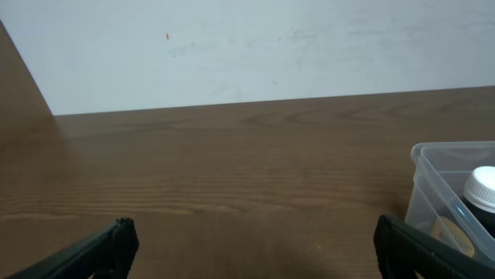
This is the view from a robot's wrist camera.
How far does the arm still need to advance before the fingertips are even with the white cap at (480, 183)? About 7.7 cm.
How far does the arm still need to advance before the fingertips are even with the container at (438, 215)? About 9.0 cm.
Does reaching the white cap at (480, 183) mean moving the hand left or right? Right.
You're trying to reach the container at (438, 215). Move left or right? Right.
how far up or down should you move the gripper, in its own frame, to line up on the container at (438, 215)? Down by 7.8 cm.
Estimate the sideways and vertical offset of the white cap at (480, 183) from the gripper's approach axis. Right by 16.7 cm / down by 3.4 cm.
